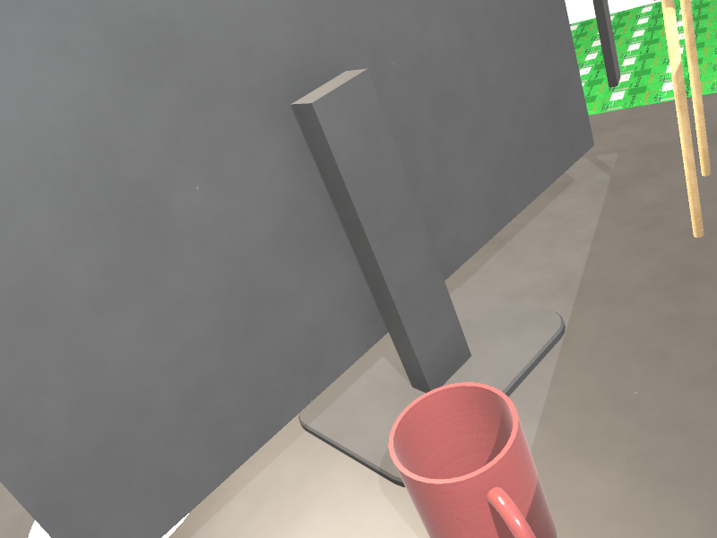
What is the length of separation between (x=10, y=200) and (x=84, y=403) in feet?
0.421

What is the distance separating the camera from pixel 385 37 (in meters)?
0.504

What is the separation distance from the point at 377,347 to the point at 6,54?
415 mm

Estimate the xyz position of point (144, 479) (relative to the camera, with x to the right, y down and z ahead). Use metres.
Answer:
(-0.141, 0.139, 0.434)

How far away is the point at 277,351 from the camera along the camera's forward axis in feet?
1.595

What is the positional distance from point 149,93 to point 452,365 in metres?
0.333

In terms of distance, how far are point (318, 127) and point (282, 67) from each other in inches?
1.90

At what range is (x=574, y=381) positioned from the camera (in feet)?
1.748

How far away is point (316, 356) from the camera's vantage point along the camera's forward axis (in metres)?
0.511

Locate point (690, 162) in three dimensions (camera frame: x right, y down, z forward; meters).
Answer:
(0.299, -0.096, 0.593)

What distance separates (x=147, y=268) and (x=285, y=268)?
4.07 inches

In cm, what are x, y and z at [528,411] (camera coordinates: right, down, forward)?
(13.5, 11.3, 52.4)

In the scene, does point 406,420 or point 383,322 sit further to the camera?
point 383,322

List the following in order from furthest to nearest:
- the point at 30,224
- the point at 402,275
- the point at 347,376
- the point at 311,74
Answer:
1. the point at 347,376
2. the point at 402,275
3. the point at 311,74
4. the point at 30,224

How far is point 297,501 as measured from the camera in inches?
20.98

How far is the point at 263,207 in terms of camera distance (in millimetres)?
459

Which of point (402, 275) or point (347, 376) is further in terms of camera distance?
point (347, 376)

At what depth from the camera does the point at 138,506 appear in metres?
0.434

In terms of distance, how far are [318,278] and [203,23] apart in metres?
0.195

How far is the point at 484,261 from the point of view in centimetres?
73.4

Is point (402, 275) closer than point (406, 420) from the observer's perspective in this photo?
No

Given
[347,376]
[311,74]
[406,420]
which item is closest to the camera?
[406,420]

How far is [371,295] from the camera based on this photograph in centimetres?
53.7
